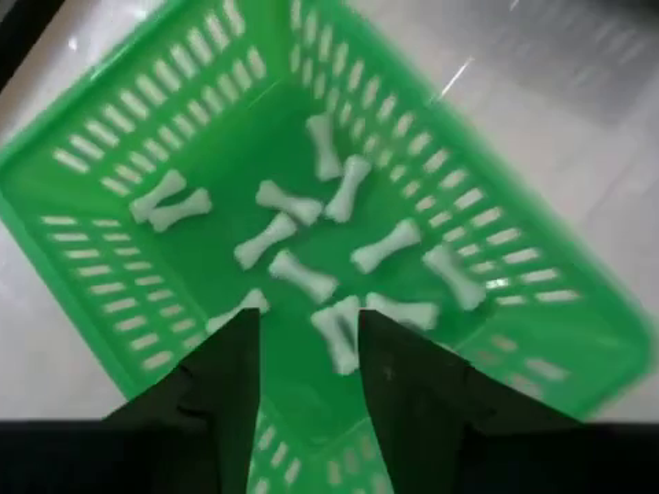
Operator: If I wanted my jaws lined up with the green basket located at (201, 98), how far would I slide sideways?
[A] left 3.5 cm
[B] right 3.5 cm
Robot: A
Operator: Tool tip moves 10 cm along its heading. Still short of the green basket afterwards?
[A] Yes
[B] No
Robot: B
